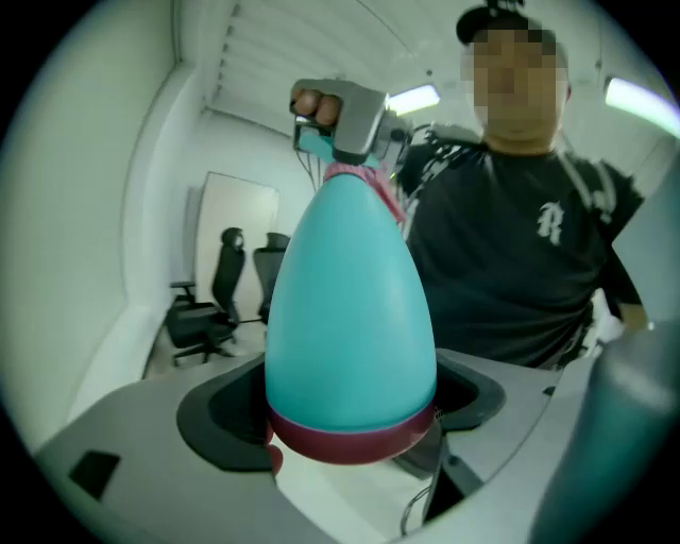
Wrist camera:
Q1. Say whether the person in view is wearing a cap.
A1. Yes, the person is wearing a cap.

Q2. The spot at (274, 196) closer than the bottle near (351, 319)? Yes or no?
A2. no

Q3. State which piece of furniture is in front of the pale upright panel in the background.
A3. A black office chair is in front of the pale panel.

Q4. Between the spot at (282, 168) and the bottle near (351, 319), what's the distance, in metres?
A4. 2.86 metres

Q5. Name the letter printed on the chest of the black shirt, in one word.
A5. R

